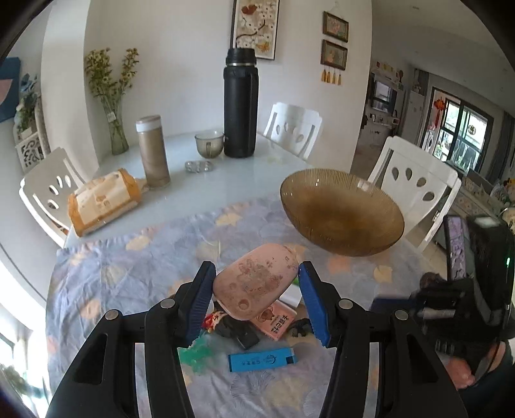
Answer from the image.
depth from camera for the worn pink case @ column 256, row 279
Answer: 4 inches.
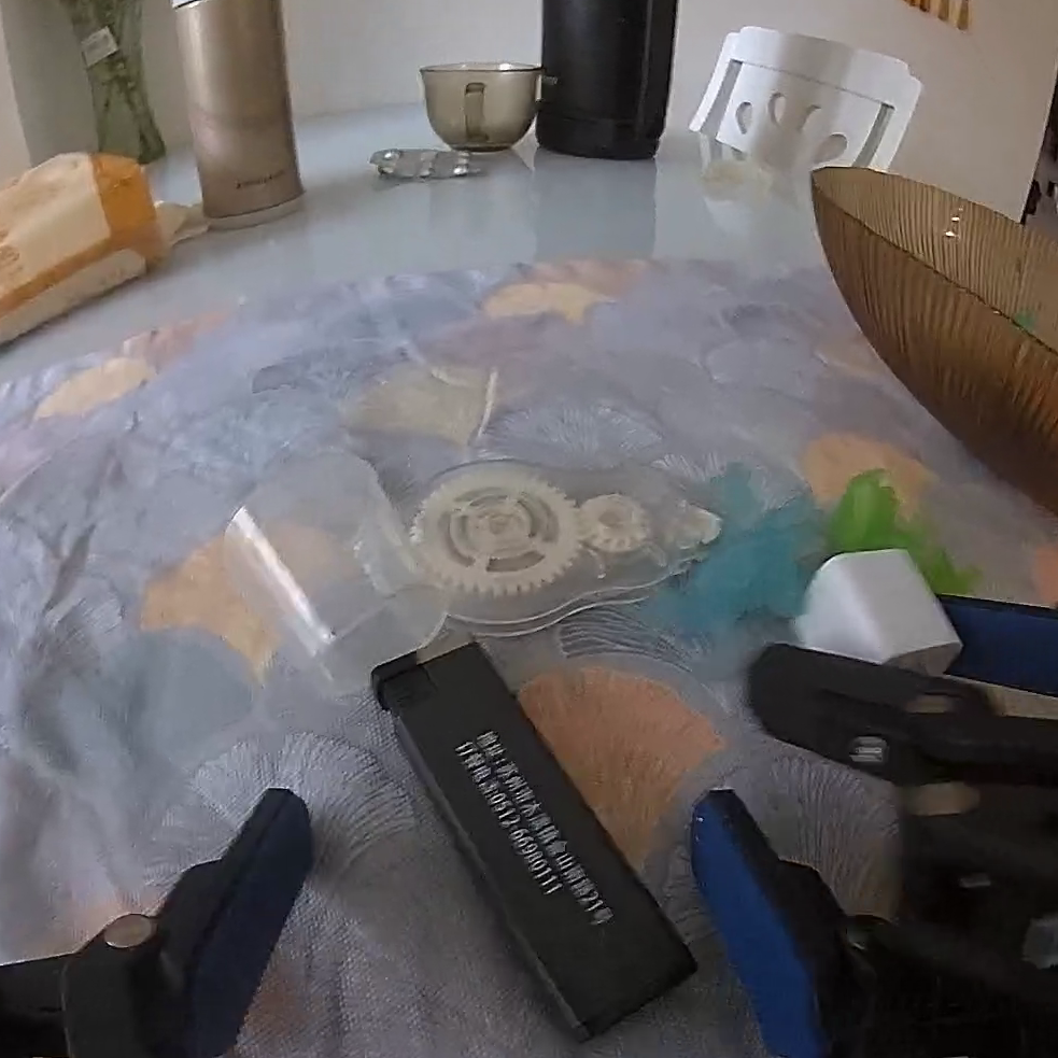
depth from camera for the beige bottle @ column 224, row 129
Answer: 12 inches.
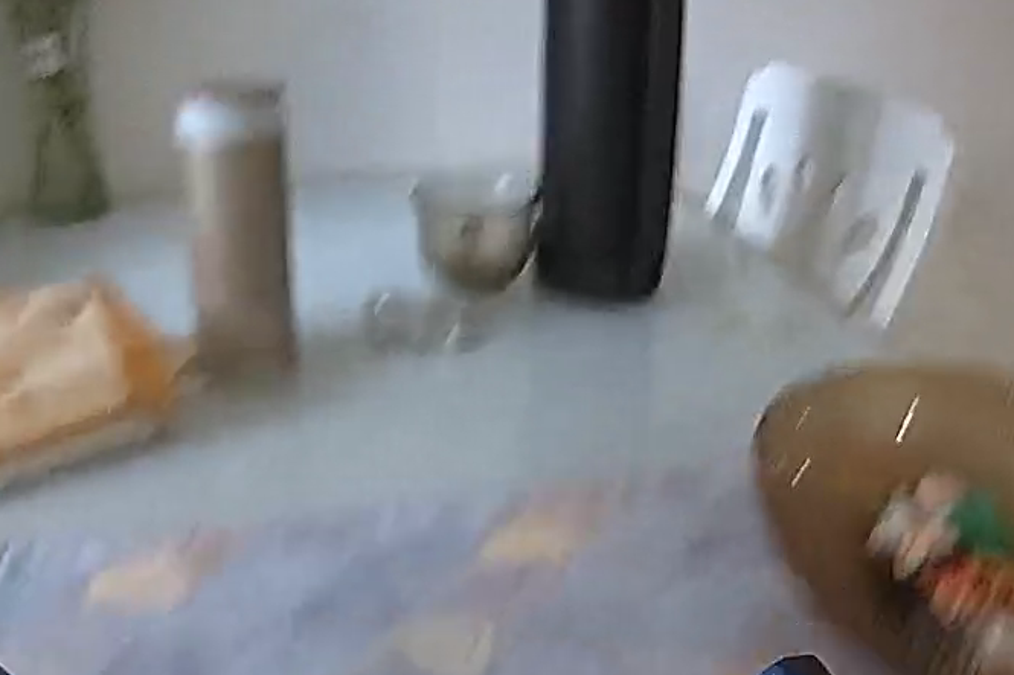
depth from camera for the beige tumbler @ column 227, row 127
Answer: 21 inches.
